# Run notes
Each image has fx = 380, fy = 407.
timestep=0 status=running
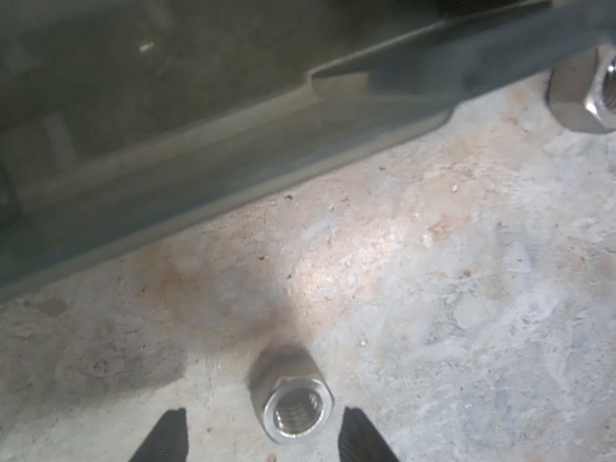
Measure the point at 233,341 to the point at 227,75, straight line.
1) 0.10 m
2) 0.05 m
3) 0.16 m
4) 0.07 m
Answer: 4
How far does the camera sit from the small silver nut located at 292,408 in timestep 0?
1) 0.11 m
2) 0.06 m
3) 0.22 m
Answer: 1
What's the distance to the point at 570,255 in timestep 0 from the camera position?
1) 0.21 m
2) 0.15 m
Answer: 2
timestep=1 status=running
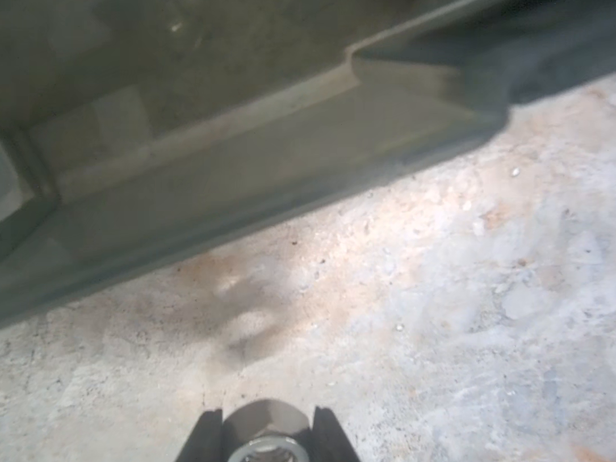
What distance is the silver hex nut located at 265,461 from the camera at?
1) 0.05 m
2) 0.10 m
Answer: 2
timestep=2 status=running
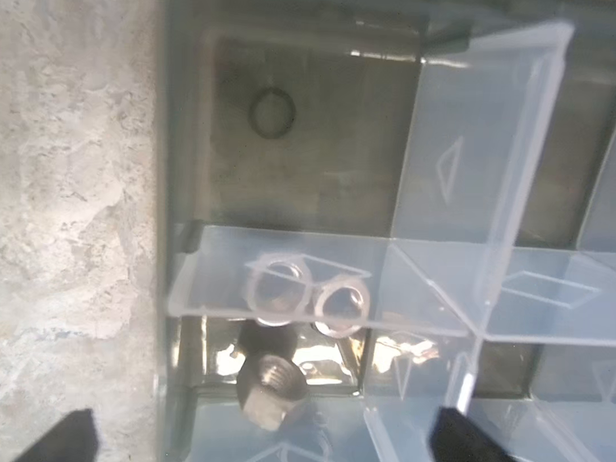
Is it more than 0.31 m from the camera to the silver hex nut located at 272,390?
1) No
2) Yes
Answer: 1
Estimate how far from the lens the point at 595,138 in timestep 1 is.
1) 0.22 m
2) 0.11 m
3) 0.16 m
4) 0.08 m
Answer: 2
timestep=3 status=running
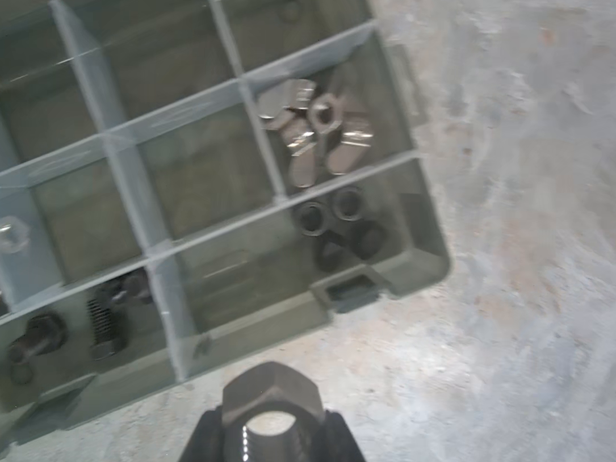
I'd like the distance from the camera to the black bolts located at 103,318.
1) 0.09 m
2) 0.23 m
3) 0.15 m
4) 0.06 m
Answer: 2
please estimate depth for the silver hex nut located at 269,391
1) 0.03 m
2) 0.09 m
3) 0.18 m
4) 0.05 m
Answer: 2
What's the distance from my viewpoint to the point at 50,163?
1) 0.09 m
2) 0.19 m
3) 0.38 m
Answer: 2
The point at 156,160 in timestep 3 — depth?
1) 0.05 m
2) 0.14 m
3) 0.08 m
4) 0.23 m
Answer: 4
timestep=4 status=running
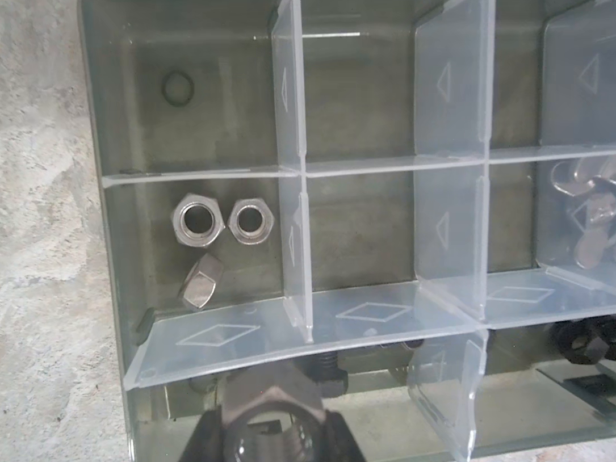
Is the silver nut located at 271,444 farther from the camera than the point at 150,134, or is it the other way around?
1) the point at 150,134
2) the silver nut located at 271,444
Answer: 1
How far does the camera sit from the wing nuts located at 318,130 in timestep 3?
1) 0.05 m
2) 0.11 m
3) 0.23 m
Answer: 3
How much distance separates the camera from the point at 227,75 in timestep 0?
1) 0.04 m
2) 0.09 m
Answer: 2
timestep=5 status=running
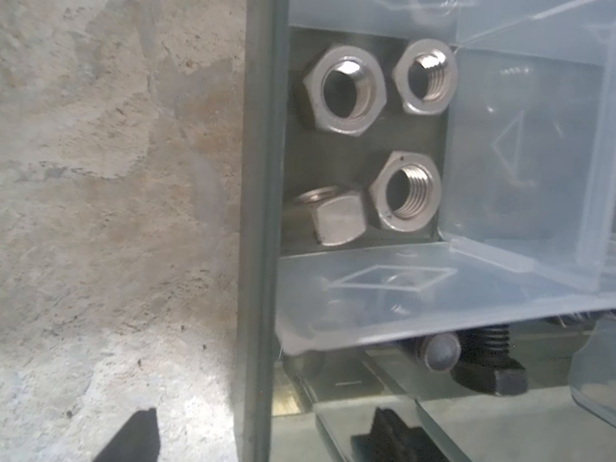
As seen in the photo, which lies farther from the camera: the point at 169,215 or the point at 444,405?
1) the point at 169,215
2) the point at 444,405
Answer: 2
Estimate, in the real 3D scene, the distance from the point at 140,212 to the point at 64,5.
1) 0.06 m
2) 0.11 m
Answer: 1
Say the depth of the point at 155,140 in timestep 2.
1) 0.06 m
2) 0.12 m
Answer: 2
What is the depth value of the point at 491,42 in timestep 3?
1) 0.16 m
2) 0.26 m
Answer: 2
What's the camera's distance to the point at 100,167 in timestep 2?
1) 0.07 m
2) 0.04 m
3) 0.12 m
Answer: 3
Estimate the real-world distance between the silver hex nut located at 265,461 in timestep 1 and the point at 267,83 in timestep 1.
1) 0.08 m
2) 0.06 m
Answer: 1
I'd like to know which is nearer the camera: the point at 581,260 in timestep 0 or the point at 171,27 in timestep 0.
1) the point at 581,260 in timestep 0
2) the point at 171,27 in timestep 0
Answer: 2
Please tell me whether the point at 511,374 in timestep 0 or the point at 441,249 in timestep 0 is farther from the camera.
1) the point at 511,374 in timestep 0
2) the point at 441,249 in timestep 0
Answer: 1
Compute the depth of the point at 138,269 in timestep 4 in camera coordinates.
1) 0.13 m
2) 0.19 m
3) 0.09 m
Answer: 2
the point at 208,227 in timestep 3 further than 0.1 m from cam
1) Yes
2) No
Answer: 1
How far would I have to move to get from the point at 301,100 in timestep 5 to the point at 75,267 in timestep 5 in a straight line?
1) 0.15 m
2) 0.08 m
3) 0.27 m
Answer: 2
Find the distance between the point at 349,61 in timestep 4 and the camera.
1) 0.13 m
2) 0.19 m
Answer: 2
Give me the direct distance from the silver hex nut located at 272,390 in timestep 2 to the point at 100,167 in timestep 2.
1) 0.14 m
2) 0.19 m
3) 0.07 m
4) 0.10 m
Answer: 4
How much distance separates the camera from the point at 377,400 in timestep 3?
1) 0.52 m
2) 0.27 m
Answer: 2
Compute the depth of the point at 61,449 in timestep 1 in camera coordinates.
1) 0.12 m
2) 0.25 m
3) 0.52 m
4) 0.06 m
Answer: 1
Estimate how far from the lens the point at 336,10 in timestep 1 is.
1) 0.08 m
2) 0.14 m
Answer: 1
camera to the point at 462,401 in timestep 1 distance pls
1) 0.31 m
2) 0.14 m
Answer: 2
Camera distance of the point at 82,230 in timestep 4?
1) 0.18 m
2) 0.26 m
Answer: 1
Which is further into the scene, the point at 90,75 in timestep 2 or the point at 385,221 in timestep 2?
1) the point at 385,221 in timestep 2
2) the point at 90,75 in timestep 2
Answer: 1
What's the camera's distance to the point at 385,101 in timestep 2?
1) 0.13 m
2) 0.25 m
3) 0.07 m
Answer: 1
